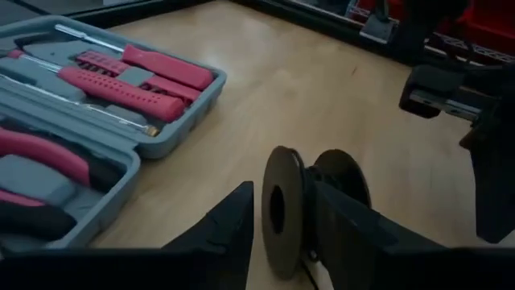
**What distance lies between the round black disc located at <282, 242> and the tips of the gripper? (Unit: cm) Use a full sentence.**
The round black disc located at <282, 242> sits 3.4 cm from the gripper's fingertips.

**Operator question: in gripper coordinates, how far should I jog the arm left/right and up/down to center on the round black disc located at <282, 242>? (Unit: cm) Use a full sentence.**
The gripper should go 0.1 cm to the right and 3.3 cm down.

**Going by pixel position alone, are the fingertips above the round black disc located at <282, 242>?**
Yes.

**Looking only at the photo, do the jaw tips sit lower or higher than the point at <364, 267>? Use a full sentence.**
The jaw tips are higher in the photo.

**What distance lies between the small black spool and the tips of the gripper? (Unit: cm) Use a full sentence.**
The small black spool sits 1.4 cm from the gripper's fingertips.

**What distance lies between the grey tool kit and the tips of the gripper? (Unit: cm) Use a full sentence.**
The grey tool kit sits 17.0 cm from the gripper's fingertips.

